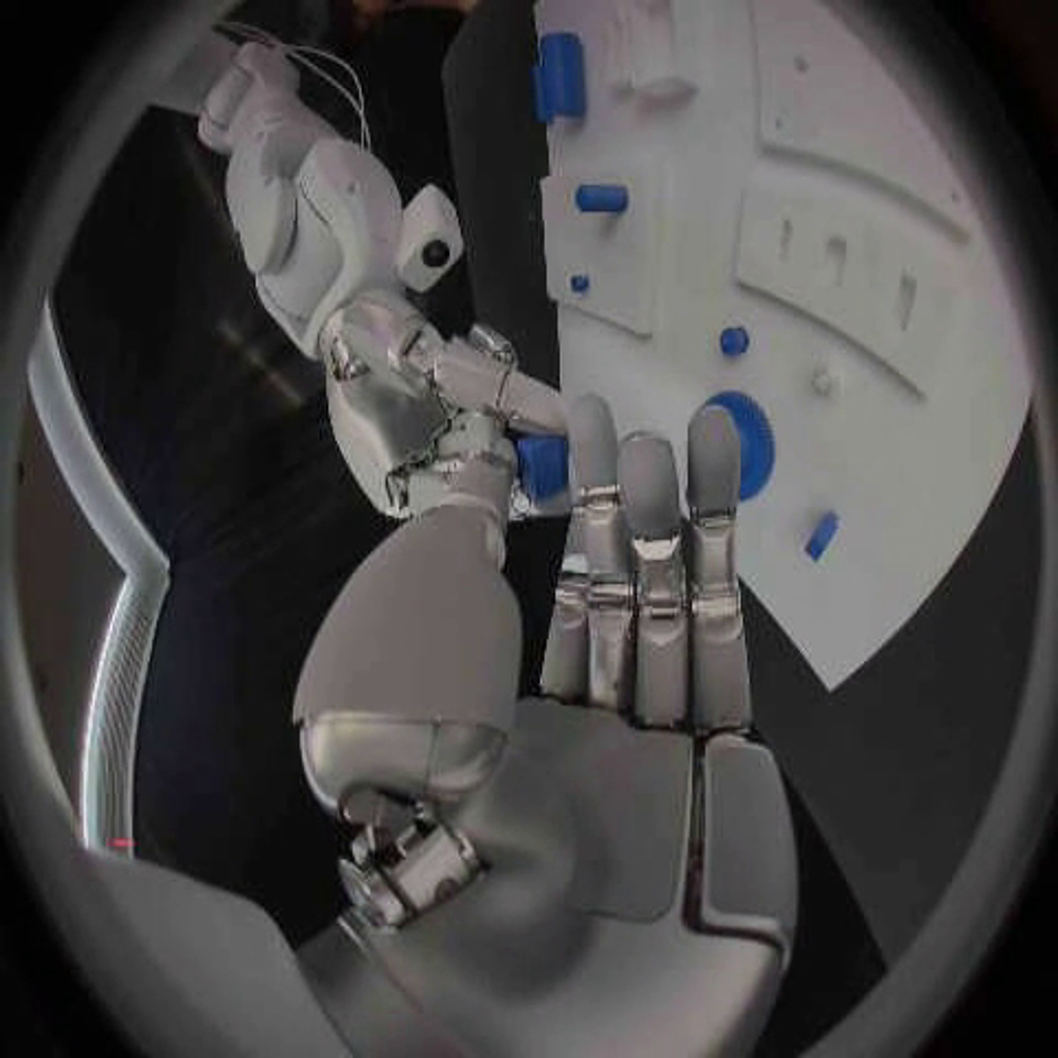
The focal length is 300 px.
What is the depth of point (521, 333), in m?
0.413
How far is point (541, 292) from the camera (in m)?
0.322
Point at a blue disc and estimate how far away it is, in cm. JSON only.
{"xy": [746, 441], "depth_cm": 15.4}
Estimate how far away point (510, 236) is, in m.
0.327
